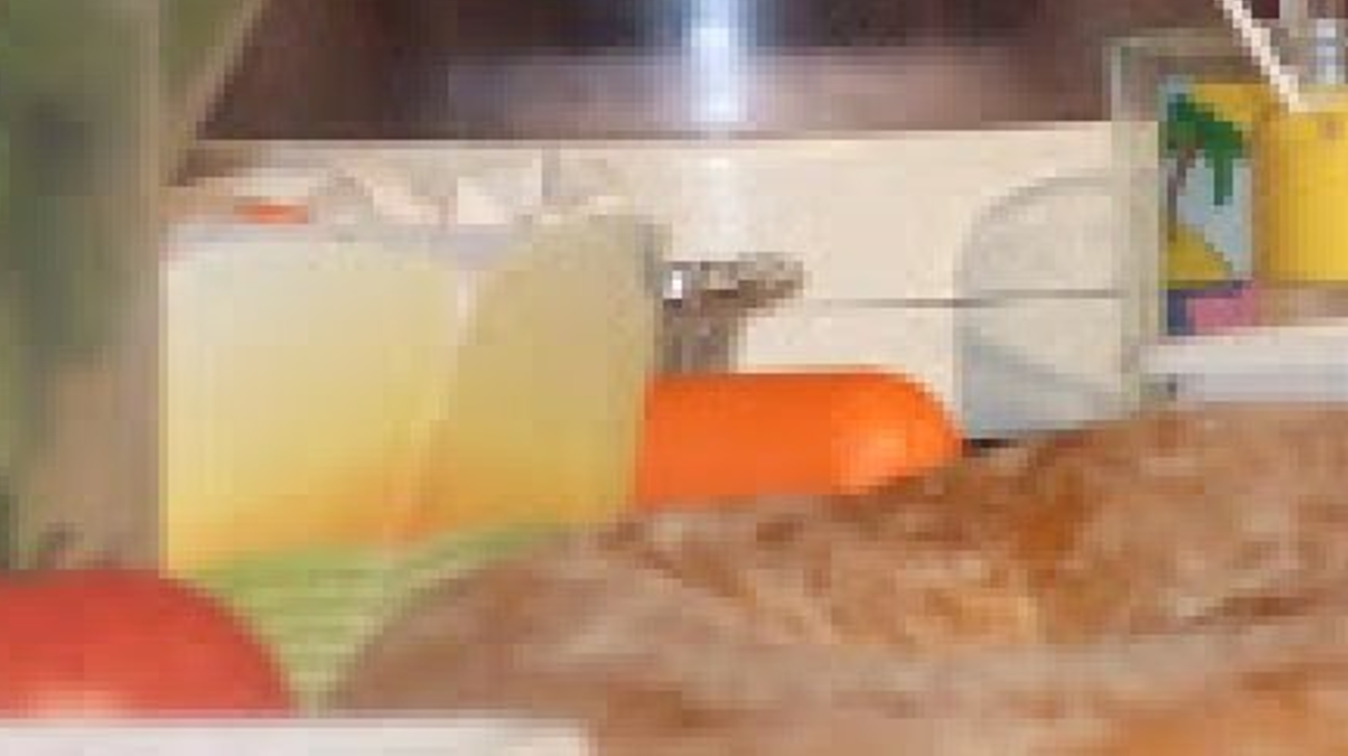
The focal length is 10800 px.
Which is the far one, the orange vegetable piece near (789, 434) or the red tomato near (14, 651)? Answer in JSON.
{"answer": "orange vegetable piece"}
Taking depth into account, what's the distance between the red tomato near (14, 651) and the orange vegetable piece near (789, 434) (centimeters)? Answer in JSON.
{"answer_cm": 33.6}
